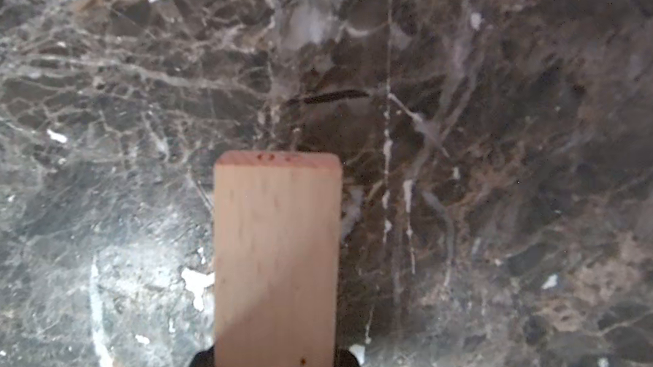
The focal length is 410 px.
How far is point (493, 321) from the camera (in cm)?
11.6
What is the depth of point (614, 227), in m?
0.11
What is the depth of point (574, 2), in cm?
10.3
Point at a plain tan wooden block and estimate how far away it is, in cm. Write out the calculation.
Location: (279, 192)
Edge pixels: (215, 321), (334, 323)
Size in the image = sqrt((334 - 215)^2 + (323 - 321)^2) = 119 px
Physical size: about 2.4 cm
Depth = focal length * physical size / size in the image = 410 * 2.4 / 119 = 8.3 cm
